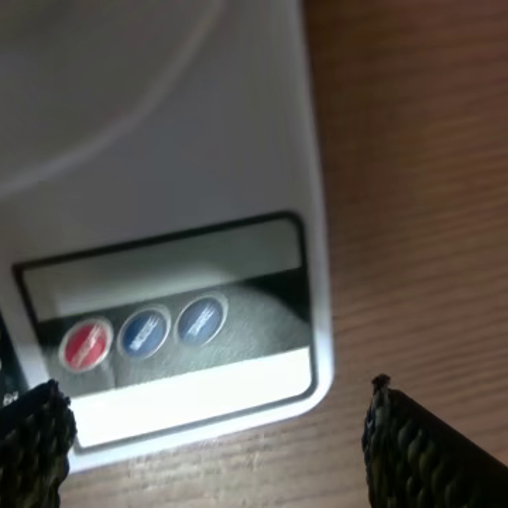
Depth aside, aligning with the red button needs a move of 1.3 in left and 0.1 in up.
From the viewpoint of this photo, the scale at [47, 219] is 3.9 in away.
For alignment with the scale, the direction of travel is left.
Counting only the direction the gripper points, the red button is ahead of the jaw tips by 0.8 in.
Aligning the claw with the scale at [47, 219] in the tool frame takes 1.5 in left and 1.4 in up.
